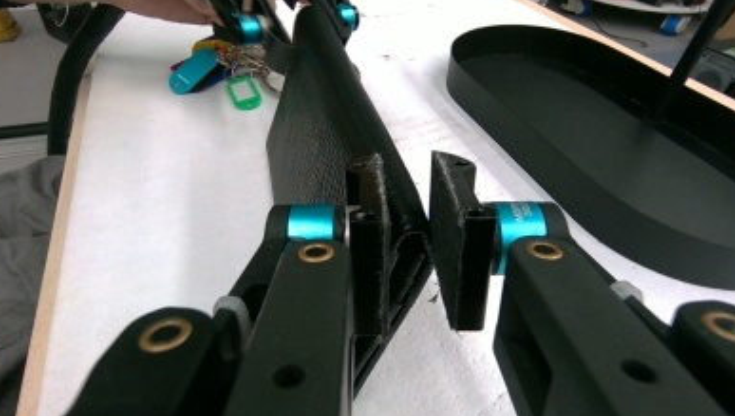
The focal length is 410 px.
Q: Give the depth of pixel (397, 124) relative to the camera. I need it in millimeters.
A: 313
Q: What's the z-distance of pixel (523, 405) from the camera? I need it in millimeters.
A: 73
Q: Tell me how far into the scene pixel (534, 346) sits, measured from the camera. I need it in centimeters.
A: 7.4
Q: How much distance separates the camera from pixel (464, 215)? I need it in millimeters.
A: 83
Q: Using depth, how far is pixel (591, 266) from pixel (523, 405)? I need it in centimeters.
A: 2.8
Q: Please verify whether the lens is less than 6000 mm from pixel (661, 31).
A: yes
